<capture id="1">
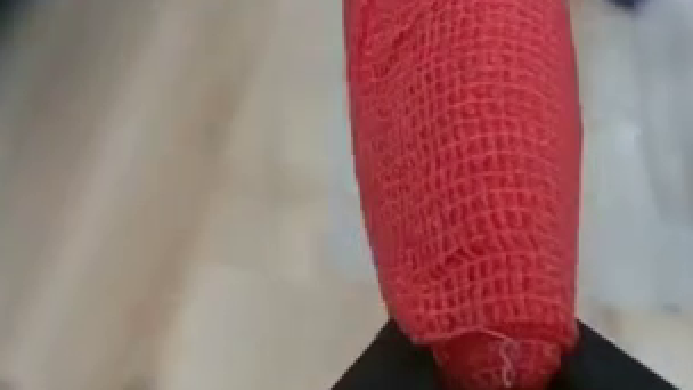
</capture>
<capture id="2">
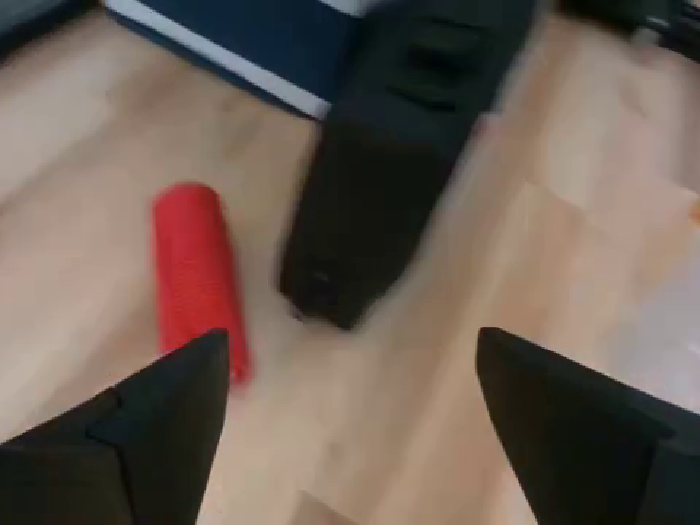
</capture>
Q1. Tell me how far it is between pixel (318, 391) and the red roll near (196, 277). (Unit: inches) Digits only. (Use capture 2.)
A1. 3.3

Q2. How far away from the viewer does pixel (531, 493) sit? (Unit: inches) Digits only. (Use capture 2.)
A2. 3.4

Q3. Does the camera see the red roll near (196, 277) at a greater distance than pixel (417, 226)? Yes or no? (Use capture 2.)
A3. yes

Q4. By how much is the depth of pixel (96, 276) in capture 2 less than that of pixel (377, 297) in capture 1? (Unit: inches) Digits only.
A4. 2.3

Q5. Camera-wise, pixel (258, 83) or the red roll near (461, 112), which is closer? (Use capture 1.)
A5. red roll near (461, 112)

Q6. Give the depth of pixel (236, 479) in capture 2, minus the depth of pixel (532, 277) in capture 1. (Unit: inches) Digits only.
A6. 4.7

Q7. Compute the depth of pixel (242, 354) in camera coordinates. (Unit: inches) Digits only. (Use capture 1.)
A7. 11.0

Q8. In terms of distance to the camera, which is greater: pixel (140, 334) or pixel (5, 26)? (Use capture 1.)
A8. pixel (5, 26)

